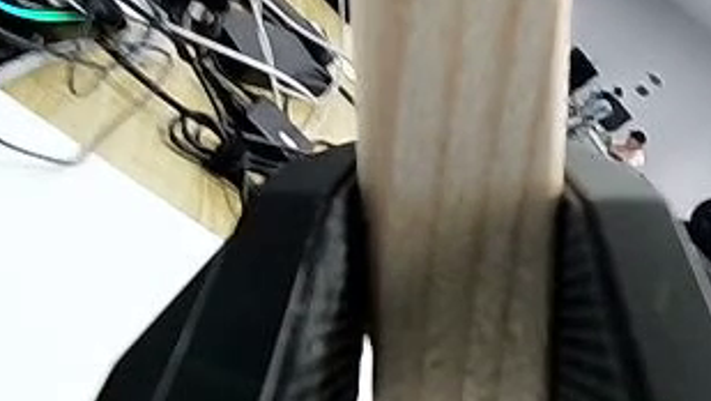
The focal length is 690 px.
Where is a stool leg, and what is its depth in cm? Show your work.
Pixel: (456, 148)
Endpoints: (367, 216), (553, 216)
Span in pixels = 553 − 367 = 186 px
Actual span ≈ 2.1 cm
Depth = focal length × actual span / span in pixels = 690 × 2.1 / 186 = 7.8 cm
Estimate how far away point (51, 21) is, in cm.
44.8
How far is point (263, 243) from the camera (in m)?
0.071
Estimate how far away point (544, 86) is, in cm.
7.5
